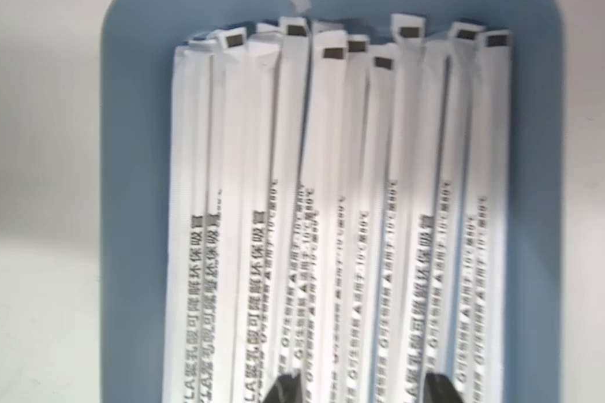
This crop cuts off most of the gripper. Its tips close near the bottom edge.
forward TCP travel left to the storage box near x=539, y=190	7.9 centimetres.
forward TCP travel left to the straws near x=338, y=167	10.3 centimetres.
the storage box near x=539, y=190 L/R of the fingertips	Right.
